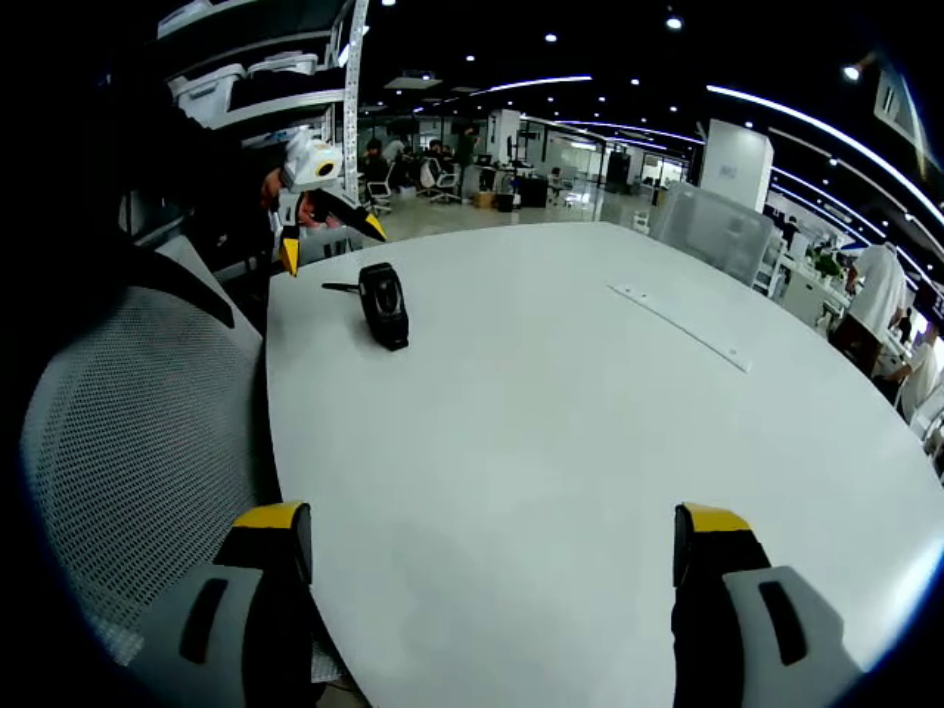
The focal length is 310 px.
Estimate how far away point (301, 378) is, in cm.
32.0
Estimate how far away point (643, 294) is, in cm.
55.1
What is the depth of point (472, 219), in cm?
387.4
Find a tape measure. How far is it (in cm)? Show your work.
Position in the image: (384, 306)
Edge pixels: (364, 315), (399, 280)
Size in pixels = sqrt((399 - 364)^2 + (315 - 280)^2) = 49 px
Real size: about 5.9 cm
Depth = focal length * real size / size in pixels = 310 * 5.9 / 49 = 37.3 cm
